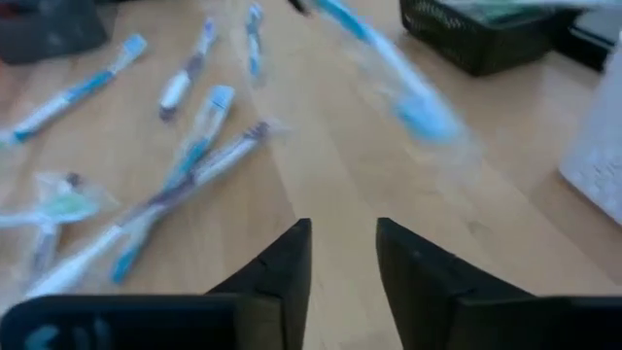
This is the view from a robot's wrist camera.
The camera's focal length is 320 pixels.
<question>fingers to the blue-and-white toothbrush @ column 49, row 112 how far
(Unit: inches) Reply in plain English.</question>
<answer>The straight-line distance between the gripper tips and the blue-and-white toothbrush @ column 49, row 112 is 13.0 in.</answer>
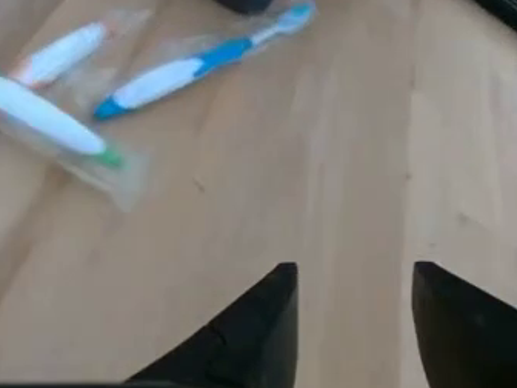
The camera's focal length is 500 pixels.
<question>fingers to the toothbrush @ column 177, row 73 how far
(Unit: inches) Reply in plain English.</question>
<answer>The straight-line distance between the gripper tips and the toothbrush @ column 177, row 73 is 7.8 in.</answer>
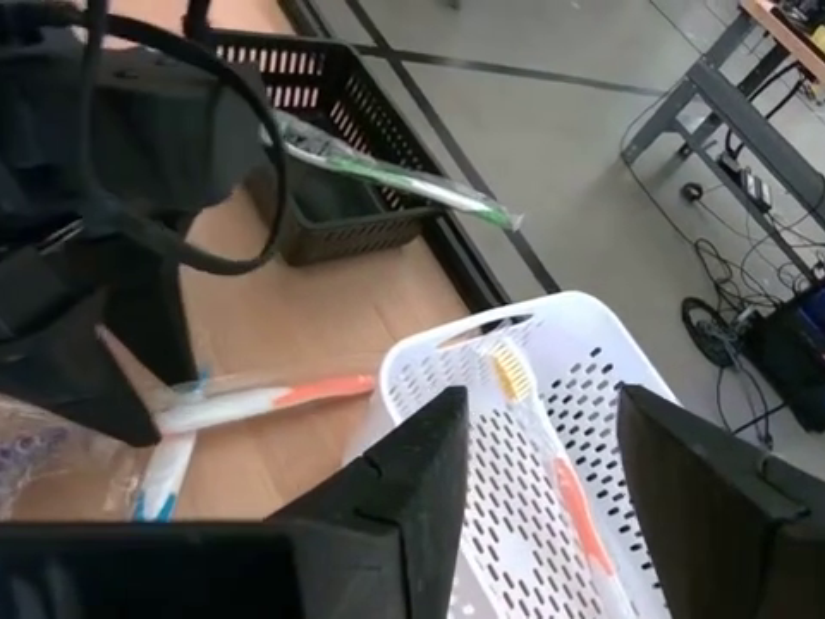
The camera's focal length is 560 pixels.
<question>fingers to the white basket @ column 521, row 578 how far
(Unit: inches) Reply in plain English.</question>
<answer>The straight-line distance between the gripper tips and the white basket @ column 521, row 578 is 8.0 in.</answer>
